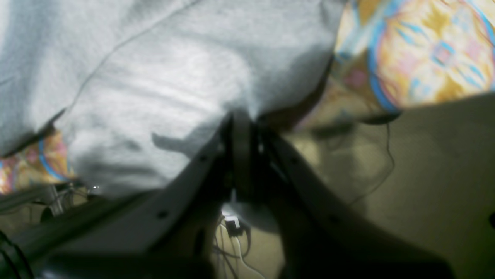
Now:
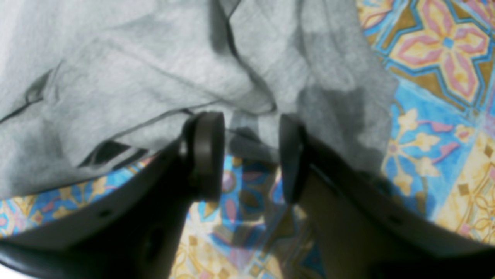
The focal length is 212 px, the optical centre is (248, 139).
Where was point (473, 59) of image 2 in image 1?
out of view
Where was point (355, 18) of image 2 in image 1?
out of view
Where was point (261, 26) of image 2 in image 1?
out of view
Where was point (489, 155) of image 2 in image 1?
out of view
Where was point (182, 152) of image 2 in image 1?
on the gripper
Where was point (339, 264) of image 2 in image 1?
on the gripper
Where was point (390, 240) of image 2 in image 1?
on the gripper
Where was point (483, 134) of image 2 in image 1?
out of view
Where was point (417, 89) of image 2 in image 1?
out of view
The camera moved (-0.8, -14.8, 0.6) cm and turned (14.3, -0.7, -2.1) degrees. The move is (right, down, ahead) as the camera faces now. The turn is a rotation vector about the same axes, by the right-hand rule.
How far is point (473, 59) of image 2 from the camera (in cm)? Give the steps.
Same point in image 1: out of view, so can't triangulate
Depth by eye ≈ 15.1 cm
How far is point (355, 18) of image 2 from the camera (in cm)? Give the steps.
Same point in image 1: out of view, so can't triangulate
Depth by eye ≈ 16.6 cm
